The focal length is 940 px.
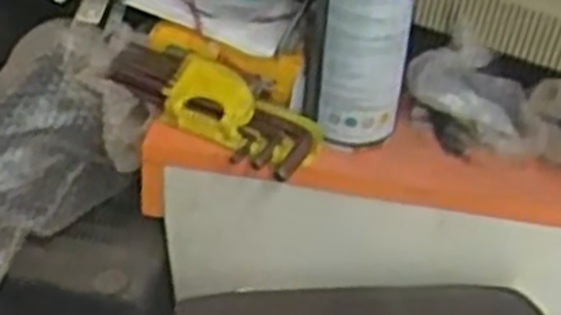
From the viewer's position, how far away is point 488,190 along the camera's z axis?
0.64m

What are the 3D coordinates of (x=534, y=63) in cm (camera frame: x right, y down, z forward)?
(16.9, -6.3, 62.6)

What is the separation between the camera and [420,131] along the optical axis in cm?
67.4

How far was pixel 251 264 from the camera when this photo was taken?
2.250ft

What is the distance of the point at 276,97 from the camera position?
67.6 centimetres

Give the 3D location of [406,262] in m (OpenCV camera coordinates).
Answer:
(0.090, 0.075, 0.670)

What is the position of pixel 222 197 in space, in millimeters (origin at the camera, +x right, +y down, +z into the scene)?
(-41, 28, 664)

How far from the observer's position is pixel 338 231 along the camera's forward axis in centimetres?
66.3

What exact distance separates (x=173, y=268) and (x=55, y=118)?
5.48 inches

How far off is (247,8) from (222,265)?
18.7 cm

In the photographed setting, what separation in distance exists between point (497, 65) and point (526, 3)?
5.4cm

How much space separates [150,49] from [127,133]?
6.5 centimetres

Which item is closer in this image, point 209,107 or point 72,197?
point 209,107

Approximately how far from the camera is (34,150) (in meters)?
0.68

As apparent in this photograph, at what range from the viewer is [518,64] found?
2.086 feet

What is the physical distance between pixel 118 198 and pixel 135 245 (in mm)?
41

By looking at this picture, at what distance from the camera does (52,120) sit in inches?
26.28

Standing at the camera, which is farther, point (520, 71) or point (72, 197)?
point (72, 197)

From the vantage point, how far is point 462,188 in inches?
25.28

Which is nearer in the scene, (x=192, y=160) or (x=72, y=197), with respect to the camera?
(x=192, y=160)

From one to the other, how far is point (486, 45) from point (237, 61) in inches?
6.84
